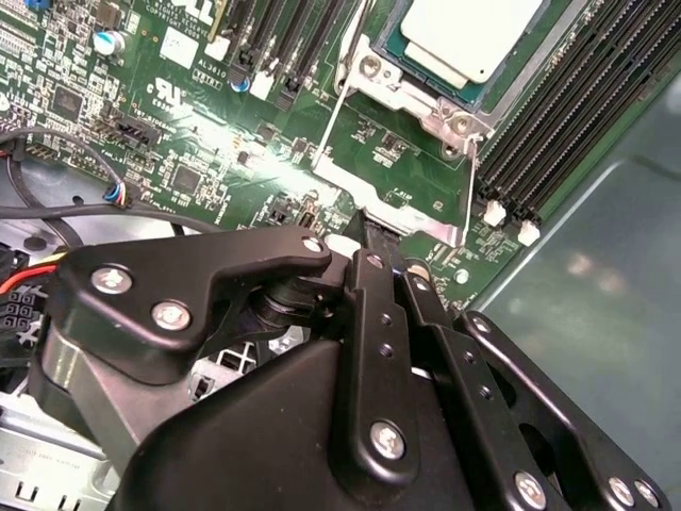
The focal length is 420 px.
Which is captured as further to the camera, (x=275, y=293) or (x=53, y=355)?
(x=275, y=293)

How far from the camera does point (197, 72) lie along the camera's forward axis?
0.176 metres

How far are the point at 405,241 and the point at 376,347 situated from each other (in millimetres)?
135

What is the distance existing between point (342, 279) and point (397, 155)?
0.304 ft

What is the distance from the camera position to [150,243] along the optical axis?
85 mm

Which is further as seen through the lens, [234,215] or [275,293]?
[234,215]

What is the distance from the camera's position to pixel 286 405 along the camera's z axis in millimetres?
70

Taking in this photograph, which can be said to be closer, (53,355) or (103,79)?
(53,355)

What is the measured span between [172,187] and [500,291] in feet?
0.569

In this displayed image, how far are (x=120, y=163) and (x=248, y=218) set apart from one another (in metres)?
0.064

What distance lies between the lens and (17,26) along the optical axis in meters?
0.168

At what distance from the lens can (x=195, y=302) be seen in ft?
0.249

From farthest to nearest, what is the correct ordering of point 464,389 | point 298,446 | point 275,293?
point 275,293 → point 464,389 → point 298,446

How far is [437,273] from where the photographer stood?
0.224 meters

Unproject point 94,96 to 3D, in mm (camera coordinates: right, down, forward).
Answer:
(-106, -68, 181)

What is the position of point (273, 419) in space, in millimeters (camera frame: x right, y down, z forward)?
(-10, 26, 66)

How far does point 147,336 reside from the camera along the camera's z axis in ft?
0.214

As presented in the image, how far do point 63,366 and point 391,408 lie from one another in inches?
2.20

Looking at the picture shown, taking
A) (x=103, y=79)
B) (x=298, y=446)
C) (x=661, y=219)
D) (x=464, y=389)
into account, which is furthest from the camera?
(x=103, y=79)

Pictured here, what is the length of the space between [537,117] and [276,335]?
0.148 meters

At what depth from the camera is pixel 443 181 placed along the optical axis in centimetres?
19.9

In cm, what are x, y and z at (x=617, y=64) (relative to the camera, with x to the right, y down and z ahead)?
(11.5, -7.7, 17.2)

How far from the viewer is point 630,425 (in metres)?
0.218
